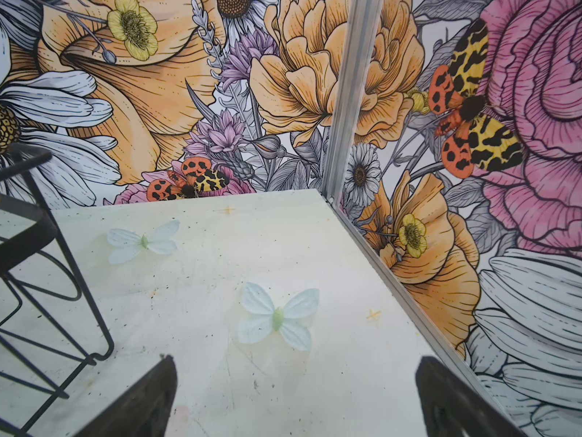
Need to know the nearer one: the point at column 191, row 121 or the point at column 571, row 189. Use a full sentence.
When the point at column 191, row 121 and the point at column 571, row 189 are compared by distance to the camera, the closer is the point at column 571, row 189.
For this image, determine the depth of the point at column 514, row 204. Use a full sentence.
The point at column 514, row 204 has a depth from the camera of 250 millimetres.
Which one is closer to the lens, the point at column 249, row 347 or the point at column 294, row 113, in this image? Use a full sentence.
Depth-wise, of the point at column 249, row 347 and the point at column 294, row 113, the nearer is the point at column 249, row 347.
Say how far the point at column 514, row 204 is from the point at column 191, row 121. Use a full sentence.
The direct distance between the point at column 514, row 204 and the point at column 191, row 121 works out to 469 millimetres.
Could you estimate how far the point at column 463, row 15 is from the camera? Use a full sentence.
Relative to the camera, the point at column 463, row 15 sits at a depth of 285 millimetres.
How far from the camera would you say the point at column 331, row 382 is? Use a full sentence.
In camera coordinates, the point at column 331, row 382 has a depth of 241 millimetres.
